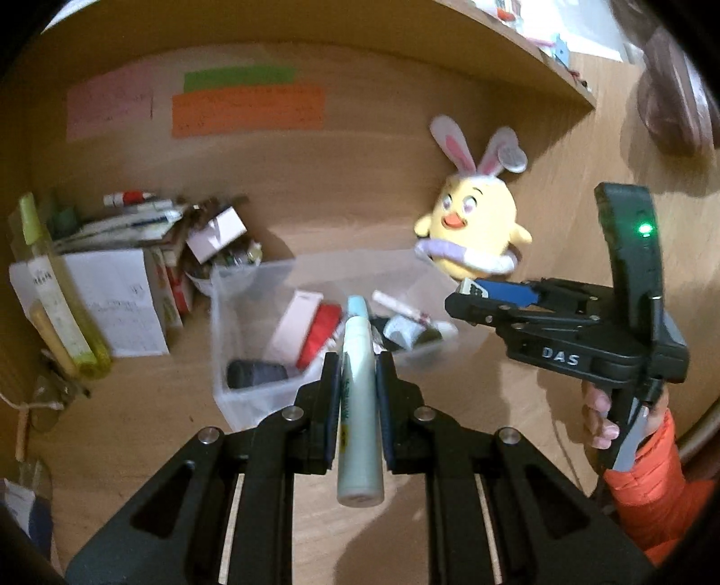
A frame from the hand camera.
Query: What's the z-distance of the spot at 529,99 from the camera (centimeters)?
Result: 32.1
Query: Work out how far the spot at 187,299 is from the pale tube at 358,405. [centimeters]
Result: 29.3
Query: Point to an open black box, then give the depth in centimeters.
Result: Not in this picture.
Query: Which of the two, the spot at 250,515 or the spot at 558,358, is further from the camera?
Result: spot at 558,358
